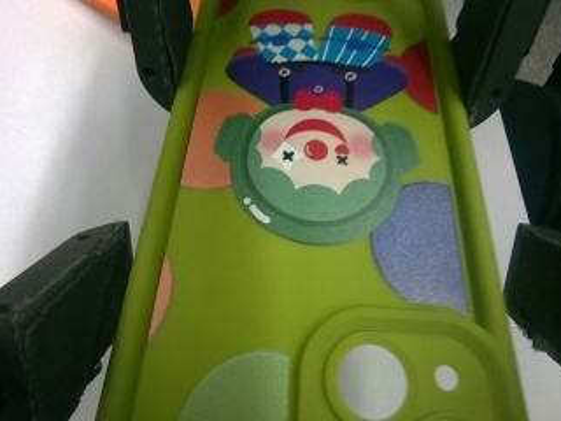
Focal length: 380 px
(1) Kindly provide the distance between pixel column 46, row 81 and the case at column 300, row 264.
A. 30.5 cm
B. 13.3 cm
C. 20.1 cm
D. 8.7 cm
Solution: C
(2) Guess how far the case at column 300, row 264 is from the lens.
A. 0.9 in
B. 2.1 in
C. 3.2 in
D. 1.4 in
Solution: C
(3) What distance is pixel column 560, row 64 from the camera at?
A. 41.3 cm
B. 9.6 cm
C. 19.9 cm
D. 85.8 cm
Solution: A
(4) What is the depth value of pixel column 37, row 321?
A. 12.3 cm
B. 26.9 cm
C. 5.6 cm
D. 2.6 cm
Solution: C
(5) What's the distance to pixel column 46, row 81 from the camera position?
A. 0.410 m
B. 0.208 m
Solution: B
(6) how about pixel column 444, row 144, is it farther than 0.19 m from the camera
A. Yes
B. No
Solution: B
